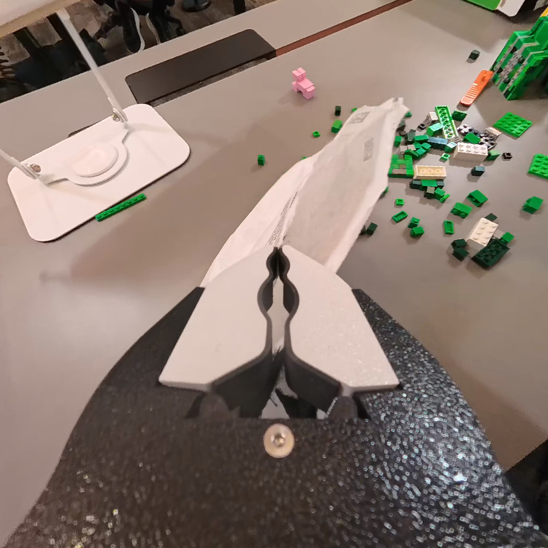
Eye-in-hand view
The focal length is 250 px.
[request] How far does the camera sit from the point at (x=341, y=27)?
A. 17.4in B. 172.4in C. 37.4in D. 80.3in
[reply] A.
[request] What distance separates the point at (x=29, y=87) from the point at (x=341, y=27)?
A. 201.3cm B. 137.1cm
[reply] A.
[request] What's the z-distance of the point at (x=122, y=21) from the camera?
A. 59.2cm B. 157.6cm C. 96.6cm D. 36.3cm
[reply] B.
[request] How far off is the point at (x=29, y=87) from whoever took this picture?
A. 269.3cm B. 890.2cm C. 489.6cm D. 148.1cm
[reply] D.
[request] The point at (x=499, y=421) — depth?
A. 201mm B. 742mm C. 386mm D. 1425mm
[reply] A.
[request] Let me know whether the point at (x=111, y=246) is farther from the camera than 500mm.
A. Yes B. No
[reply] B.
